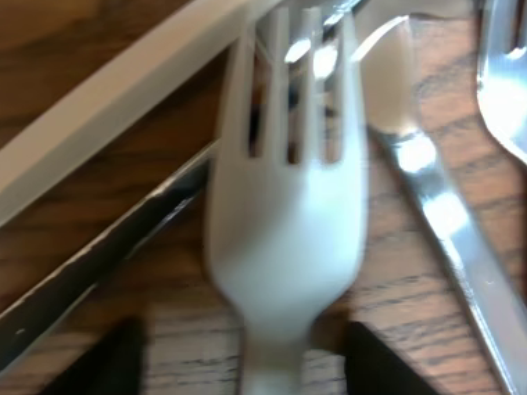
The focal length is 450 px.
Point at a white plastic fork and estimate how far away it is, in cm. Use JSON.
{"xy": [286, 205], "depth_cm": 8.3}
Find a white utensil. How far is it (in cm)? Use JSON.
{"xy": [119, 93], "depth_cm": 8.3}
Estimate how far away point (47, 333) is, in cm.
9.8
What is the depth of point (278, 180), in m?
0.082
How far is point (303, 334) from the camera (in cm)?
9.2
